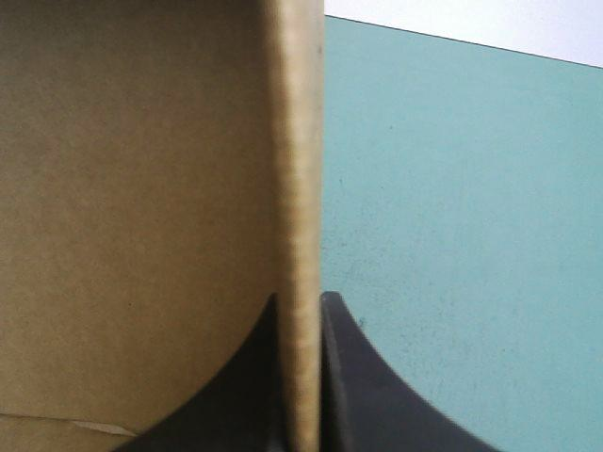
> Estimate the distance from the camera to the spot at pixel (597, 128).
roughly 0.528m
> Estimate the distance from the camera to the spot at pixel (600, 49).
roughly 0.570m
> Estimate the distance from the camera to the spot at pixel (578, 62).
roughly 0.561m
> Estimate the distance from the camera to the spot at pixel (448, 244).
roughly 0.467m
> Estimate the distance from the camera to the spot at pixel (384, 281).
roughly 0.449m
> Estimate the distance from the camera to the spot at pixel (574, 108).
roughly 0.536m
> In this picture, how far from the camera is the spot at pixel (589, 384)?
roughly 0.426m
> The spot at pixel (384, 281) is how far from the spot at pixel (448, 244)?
roughly 0.078m
